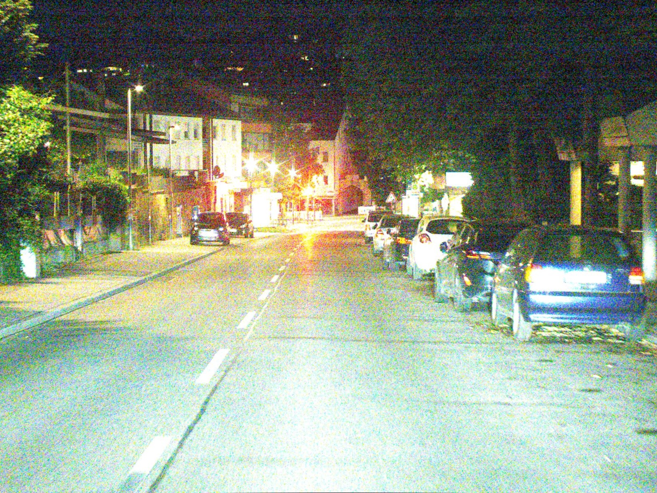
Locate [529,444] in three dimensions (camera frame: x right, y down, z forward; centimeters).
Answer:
(133, 130, 929)

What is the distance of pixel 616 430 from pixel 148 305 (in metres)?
14.1

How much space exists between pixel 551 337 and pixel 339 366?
460 cm

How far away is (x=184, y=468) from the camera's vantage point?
848 cm

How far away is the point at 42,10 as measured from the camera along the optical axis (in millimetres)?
24448

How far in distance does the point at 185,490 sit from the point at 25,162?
2173 cm

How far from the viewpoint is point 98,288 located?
2695cm

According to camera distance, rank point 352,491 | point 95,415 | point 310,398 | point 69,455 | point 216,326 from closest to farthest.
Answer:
point 352,491
point 69,455
point 95,415
point 310,398
point 216,326

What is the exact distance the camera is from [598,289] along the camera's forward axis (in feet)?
54.8

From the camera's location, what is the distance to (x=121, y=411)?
10730mm

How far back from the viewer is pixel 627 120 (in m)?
28.7

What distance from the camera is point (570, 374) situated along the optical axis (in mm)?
13340

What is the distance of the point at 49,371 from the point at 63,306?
8.11 m

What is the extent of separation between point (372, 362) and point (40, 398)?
12.5 ft

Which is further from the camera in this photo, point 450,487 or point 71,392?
point 71,392

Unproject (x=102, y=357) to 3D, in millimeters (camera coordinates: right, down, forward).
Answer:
(-2390, 1162, 14870)

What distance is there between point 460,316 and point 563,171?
22391 millimetres

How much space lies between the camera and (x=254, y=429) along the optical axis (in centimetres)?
975

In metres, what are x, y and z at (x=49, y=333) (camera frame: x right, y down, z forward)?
(-3.62, 1.12, 18.28)

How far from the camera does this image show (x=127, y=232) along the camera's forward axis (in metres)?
50.4

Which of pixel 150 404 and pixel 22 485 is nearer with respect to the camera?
pixel 22 485

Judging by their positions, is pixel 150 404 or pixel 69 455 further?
pixel 150 404

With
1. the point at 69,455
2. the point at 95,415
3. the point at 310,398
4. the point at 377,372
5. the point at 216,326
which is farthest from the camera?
the point at 216,326
